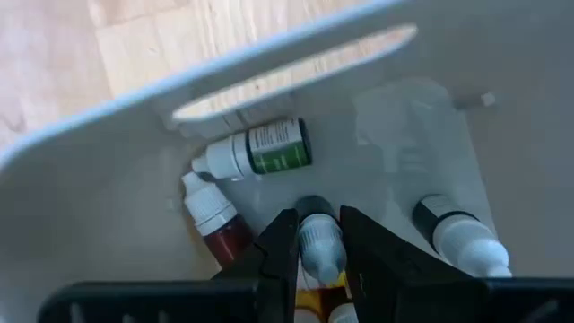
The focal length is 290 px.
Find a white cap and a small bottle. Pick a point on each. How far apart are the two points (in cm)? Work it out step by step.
White cap: at (212, 209), depth ≈ 11.9 cm
Small bottle: at (267, 149), depth ≈ 11.2 cm
Gap across the image ≈ 3.4 cm
Depth gap = 11.9 - 11.2 = 0.7 cm
Total distance = sqrt(gap across the image^2 + depth gap^2) = sqrt(3.4^2 + 0.7^2) = 3.5 cm
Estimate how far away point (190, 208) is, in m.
0.122
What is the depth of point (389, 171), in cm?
12.3
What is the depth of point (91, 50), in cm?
12.7
